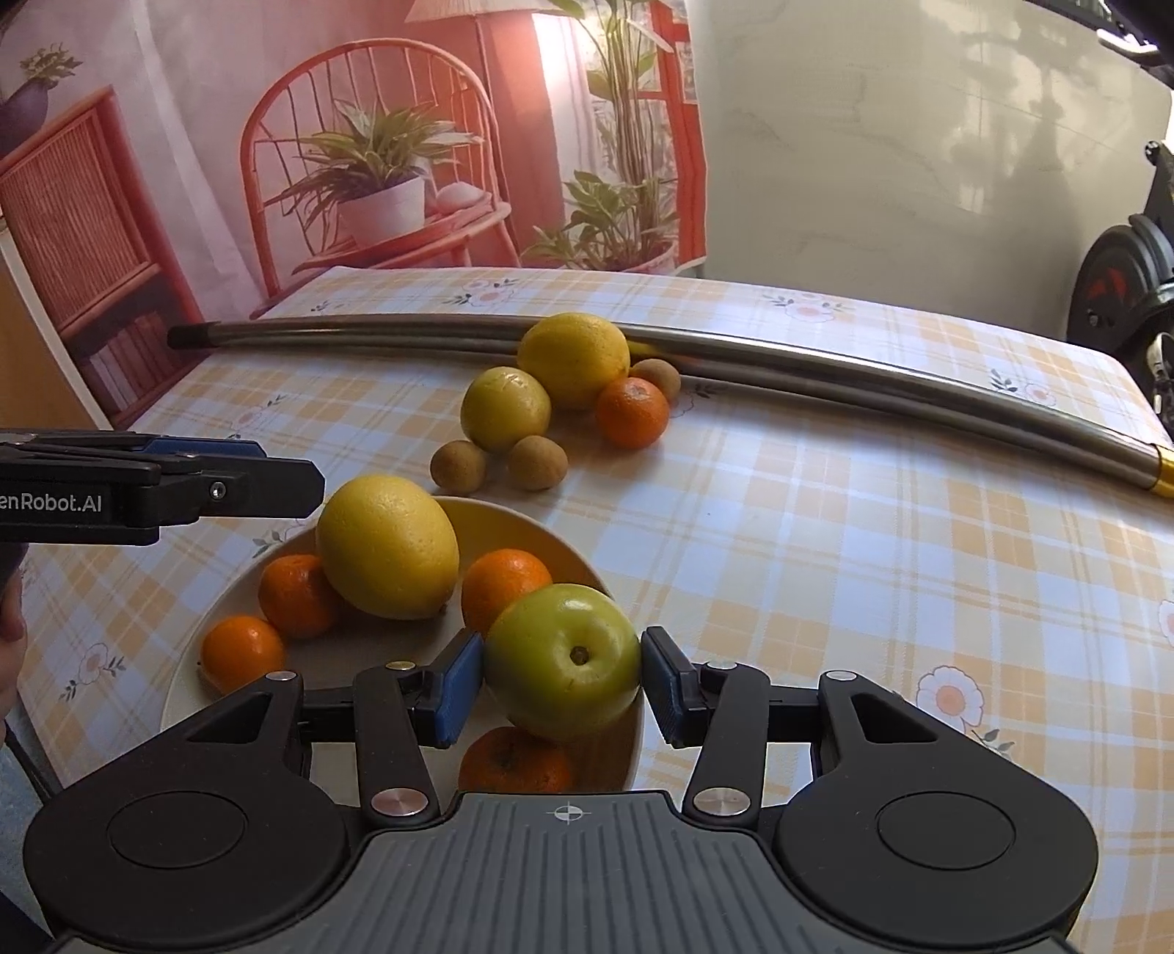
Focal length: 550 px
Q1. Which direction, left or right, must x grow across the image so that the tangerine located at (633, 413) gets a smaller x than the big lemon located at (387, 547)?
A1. Left.

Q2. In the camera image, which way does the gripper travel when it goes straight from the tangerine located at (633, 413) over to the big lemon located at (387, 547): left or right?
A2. Left.

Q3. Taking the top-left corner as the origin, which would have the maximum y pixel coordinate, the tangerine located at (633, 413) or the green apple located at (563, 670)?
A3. The green apple.

